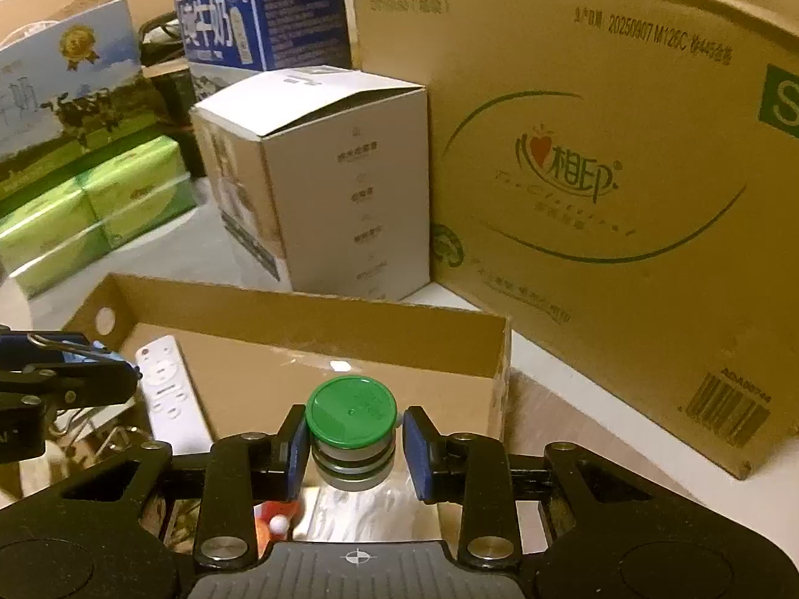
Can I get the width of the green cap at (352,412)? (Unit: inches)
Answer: I'd put it at 1.1 in.
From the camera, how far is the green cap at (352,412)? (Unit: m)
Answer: 0.132 m.
